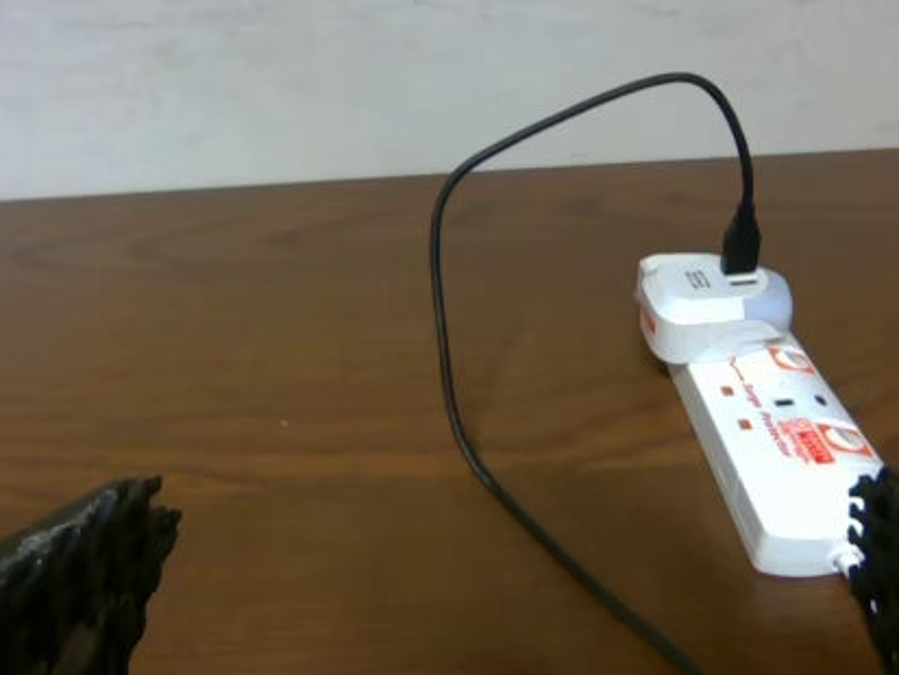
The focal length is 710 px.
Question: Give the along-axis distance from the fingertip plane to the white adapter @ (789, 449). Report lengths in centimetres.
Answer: about 15.8 centimeters

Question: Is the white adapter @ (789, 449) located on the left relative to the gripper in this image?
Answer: no

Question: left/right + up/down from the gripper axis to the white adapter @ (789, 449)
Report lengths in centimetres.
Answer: right by 11.7 centimeters, down by 10.7 centimeters

